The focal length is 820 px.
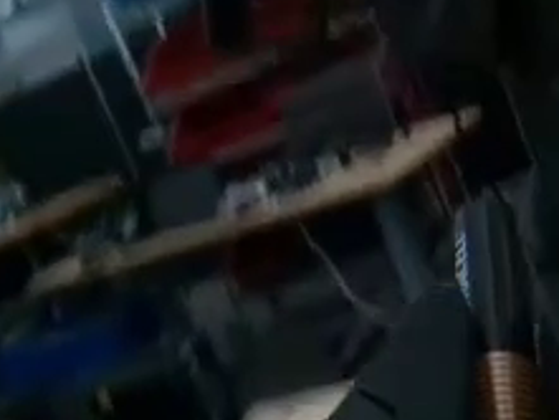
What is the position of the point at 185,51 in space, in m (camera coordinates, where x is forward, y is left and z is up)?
(3.646, 0.395, 0.692)

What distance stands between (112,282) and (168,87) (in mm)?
918

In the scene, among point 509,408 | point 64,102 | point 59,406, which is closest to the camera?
point 509,408

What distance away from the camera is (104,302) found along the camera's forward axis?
3.421m

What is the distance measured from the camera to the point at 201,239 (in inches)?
106.86

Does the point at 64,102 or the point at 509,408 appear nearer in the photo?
the point at 509,408

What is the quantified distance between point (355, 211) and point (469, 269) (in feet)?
9.156

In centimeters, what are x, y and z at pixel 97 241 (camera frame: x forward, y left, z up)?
(337.9, 70.2, -12.1)

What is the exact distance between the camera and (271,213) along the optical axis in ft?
8.550

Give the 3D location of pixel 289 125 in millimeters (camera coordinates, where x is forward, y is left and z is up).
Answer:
(3361, -51, 347)

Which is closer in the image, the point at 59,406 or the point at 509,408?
the point at 509,408

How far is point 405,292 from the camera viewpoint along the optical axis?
2.900 metres

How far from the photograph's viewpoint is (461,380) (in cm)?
7.5

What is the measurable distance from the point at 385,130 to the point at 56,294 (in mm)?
1420

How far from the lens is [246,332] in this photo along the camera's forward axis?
376.8cm

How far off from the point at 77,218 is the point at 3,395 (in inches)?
35.92

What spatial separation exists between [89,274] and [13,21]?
2.017 meters

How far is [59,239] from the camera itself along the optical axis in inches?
139.40

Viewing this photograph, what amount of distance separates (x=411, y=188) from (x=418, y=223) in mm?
151

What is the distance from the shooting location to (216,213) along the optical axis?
9.314 ft

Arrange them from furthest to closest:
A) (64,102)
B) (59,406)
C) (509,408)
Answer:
(64,102) > (59,406) > (509,408)

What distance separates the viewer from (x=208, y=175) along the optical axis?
2.879 m
